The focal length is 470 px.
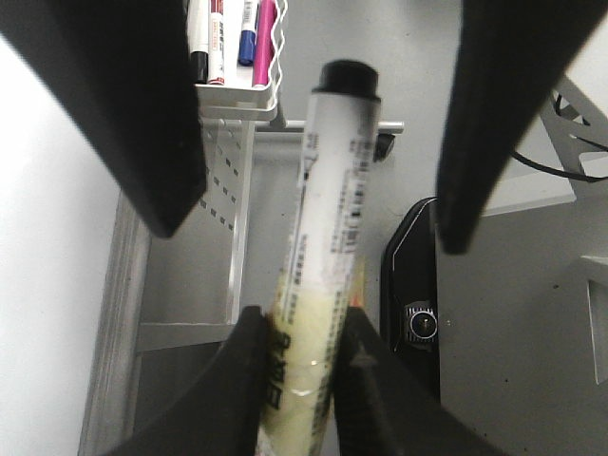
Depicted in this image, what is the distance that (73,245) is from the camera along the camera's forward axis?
229 mm

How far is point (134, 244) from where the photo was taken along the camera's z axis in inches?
9.76

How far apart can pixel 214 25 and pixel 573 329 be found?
480mm

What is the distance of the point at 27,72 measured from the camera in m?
0.223

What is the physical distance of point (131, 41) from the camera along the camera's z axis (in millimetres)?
82

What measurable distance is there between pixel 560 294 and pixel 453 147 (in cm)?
53.1

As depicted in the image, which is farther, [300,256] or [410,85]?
[410,85]

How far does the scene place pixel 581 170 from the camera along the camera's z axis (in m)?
0.482

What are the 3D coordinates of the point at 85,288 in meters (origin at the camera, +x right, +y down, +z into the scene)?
(-0.107, 0.039, 0.231)

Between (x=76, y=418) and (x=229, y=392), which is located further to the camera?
(x=76, y=418)

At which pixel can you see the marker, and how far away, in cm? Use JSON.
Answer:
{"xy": [332, 190], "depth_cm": 10.0}

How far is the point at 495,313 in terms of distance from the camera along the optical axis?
0.647m

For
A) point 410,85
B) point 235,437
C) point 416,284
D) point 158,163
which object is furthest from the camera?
point 410,85

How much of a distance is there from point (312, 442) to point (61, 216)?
0.183 m

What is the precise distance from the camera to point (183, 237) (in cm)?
45.2

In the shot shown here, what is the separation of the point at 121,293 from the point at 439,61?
3.629ft

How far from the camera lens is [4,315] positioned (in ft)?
0.669

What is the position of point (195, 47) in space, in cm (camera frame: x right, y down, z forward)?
(-10.3, -15.2, 44.1)
